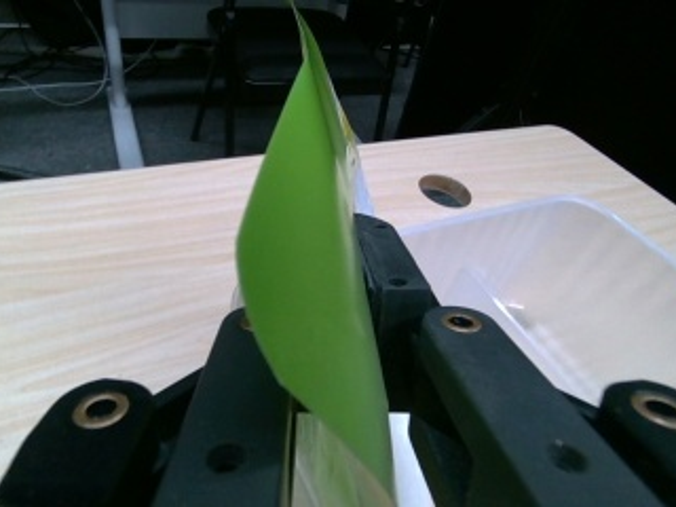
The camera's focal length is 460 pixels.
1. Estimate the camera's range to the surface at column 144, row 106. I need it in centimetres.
Depth: 161.2 centimetres.
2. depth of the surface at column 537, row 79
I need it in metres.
It's roughly 1.253 metres from the lens.
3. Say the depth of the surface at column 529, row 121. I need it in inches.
Maybe 51.6 inches.
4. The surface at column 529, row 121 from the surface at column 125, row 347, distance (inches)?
About 51.6 inches.
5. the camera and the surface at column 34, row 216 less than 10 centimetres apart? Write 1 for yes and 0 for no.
0
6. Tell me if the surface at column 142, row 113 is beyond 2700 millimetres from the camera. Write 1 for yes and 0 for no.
0
